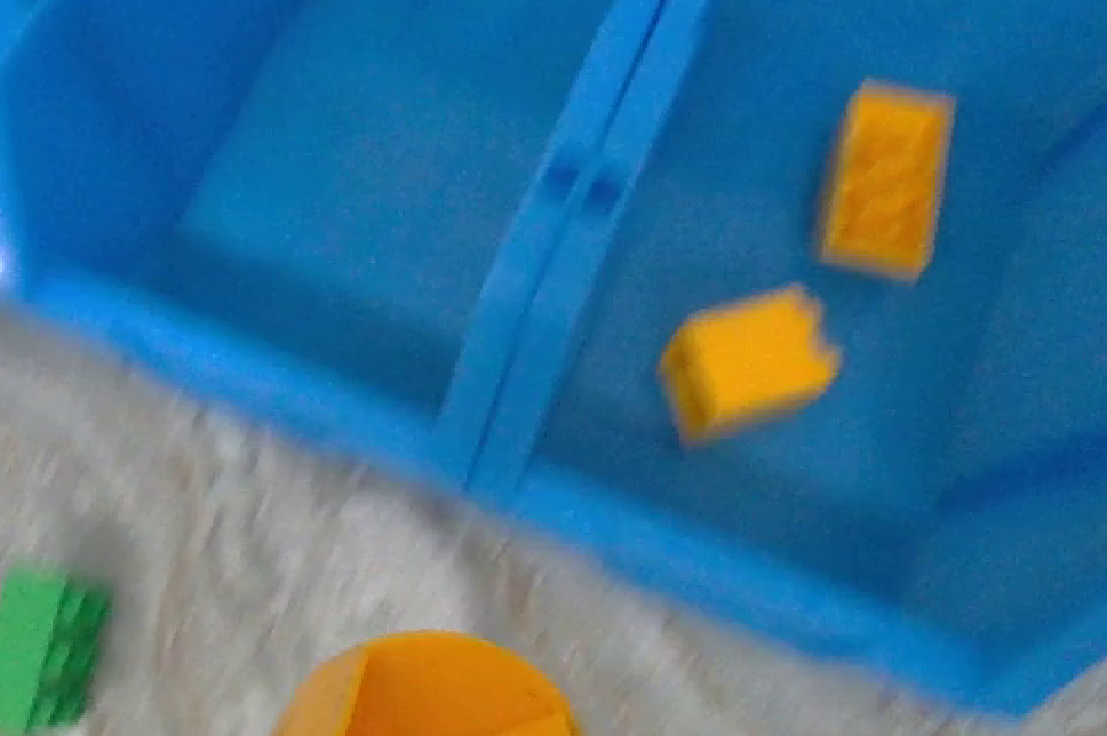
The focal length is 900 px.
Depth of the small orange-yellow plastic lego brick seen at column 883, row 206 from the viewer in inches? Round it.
12
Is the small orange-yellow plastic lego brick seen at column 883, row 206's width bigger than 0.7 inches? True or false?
True.
